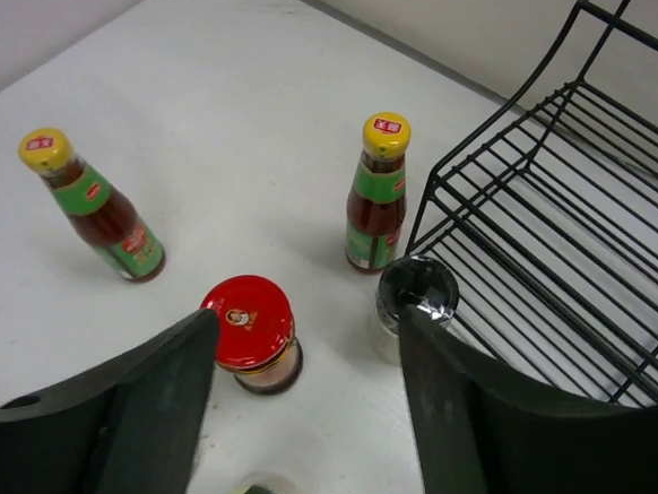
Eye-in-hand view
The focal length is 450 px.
Work out how far the spot at pixel column 595, row 273 is from the camera's viewpoint. (Unit: centimeters) Tell me briefly. I'd say 45.4 cm.
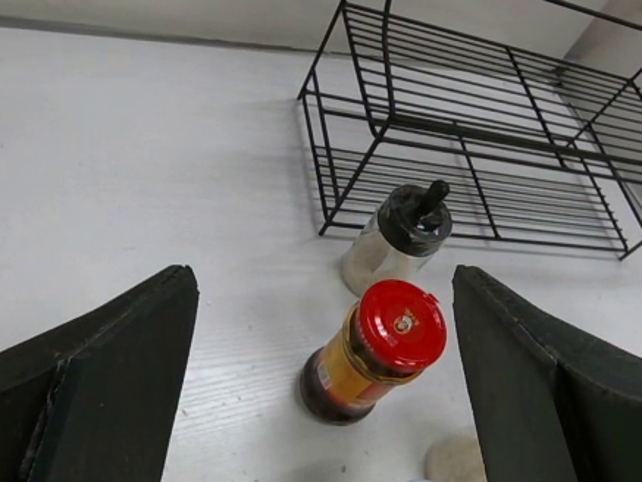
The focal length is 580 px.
Work out how far the spot at pixel column 636, row 425 is from the camera's viewpoint. (Unit: centimeters) Tell me briefly. I'd say 6.0 cm.
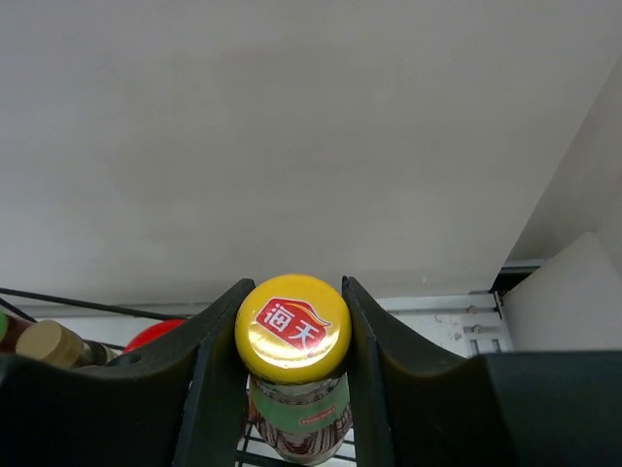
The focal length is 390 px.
Work out how far the spot at pixel column 332, row 269 is from the camera's viewpoint. (Unit: centimeters) Tell me briefly. I'd say 51.8 cm.
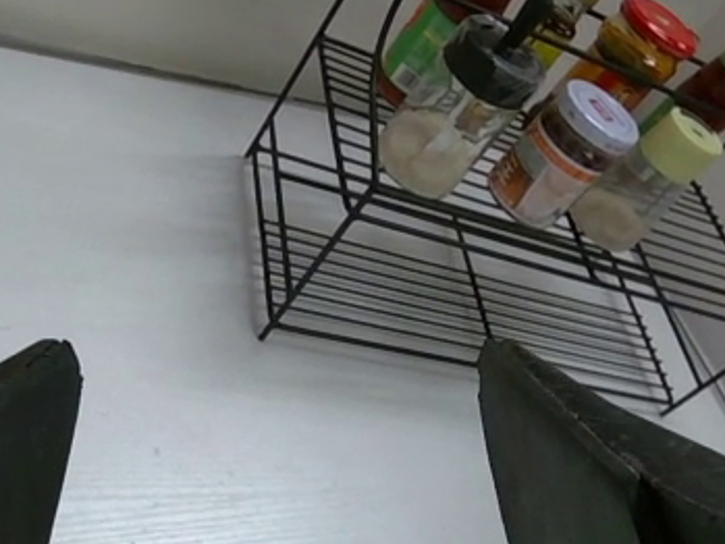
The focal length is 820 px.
Work out how far the spot at pixel column 202, row 414 is from the camera's viewpoint. (Unit: centimeters) Tell me briefly. I'd say 52.6 cm.
